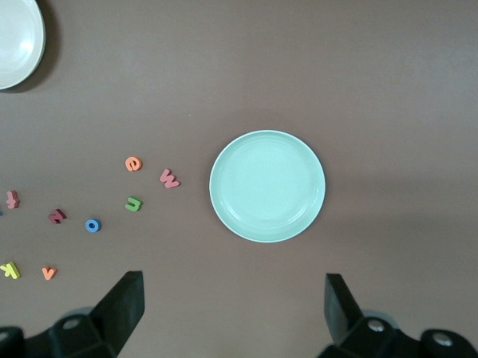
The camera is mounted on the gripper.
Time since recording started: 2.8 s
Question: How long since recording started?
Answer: It has been 2.8 s since recording started.

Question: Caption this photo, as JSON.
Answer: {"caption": "Plates and small colorful letters on a grey-brown surface"}

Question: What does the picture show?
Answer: A turquoise plate, part of a white plate and several small colorful letter shapes lie on a grey-brown surface, with black gripper parts at the bottom edge.

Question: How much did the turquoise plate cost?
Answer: Can't tell from the photo.

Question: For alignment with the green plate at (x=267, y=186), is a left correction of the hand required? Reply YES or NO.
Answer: NO

